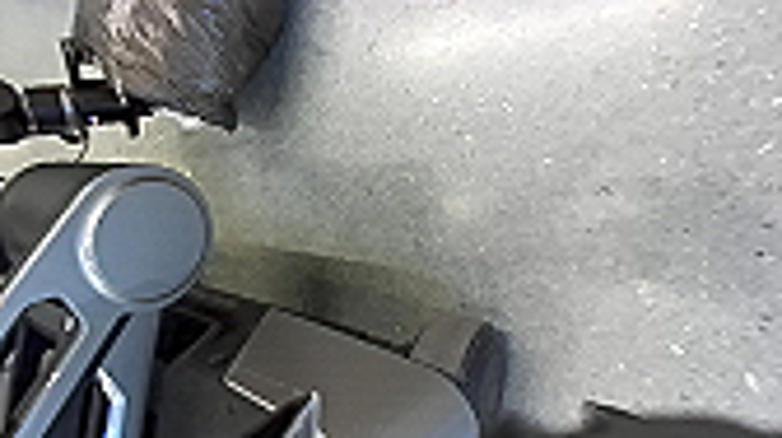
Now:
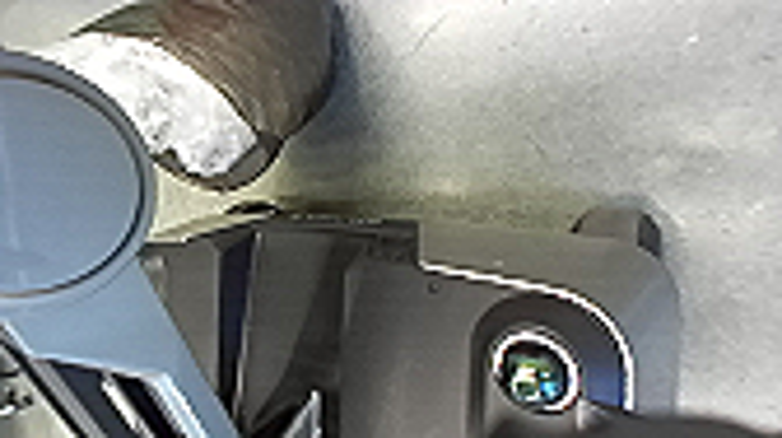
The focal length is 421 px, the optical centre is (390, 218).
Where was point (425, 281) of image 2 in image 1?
[227, 399]
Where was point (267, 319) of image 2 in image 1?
hidden
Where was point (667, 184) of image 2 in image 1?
[521, 293]
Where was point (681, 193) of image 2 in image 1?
[532, 304]
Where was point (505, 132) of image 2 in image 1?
[386, 217]
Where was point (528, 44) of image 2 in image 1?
[411, 136]
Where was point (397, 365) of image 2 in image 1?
out of view
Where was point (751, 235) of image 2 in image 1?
[586, 356]
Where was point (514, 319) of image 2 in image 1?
out of view
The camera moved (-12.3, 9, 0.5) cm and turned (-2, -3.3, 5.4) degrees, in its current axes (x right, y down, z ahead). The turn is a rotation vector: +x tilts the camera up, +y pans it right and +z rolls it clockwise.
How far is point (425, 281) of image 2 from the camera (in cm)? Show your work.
Same point in image 1: (227, 399)
Lens distortion: small
With the camera's turn undone = (227, 399) rotated by (2, 3.3, -5.4) degrees = (273, 391)
Shift in x = 273 - 425 = -152 px
Pixels from centre = 273 - 390 = -117 px
Depth = (focal length * move right - pixels from centre * move ahead) / shift = (421 * (-12.3) - (-117) * 0.5) / (-152) = (-5178.3 - (-58.5)) / (-152) = -5119.8 / (-152) = 33.7 cm
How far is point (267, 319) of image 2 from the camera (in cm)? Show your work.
Same point in image 1: hidden, so can't triangulate
Depth by eye: about 49.8 cm
